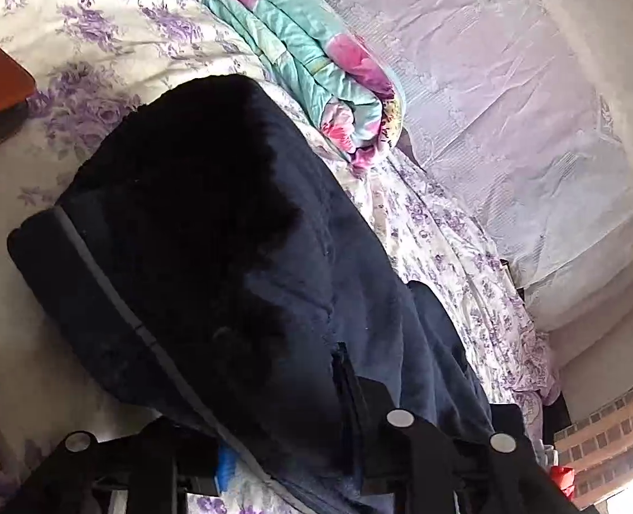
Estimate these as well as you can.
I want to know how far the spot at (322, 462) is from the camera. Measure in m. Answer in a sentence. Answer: It's 0.071 m away.
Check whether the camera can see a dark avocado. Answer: no
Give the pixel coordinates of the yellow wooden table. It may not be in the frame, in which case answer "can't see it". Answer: can't see it
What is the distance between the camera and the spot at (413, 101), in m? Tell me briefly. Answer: Depth: 0.740 m.
